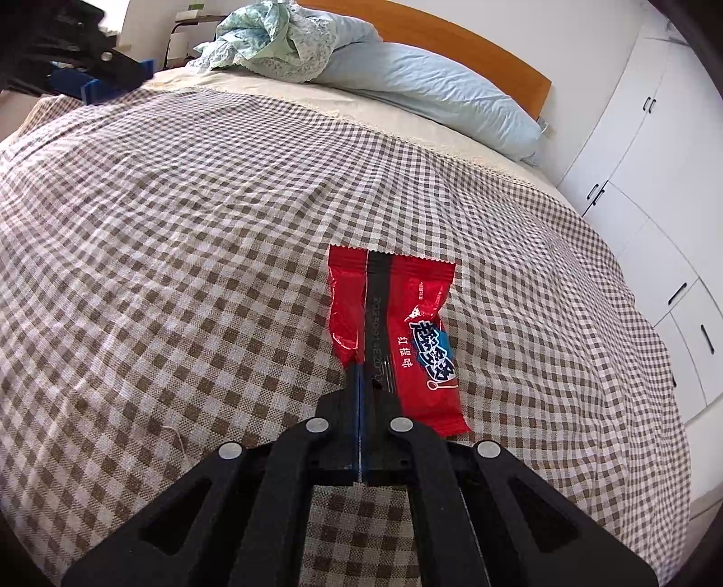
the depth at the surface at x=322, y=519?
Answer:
8 cm.
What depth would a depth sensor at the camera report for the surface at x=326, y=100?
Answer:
52 cm.
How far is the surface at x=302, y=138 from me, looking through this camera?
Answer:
31 cm.
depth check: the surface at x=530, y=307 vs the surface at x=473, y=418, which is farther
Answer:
The surface at x=530, y=307.
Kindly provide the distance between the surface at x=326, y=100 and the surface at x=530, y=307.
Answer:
60 cm.
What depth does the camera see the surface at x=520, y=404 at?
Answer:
14 cm.
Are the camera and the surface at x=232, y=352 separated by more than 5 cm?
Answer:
Yes.
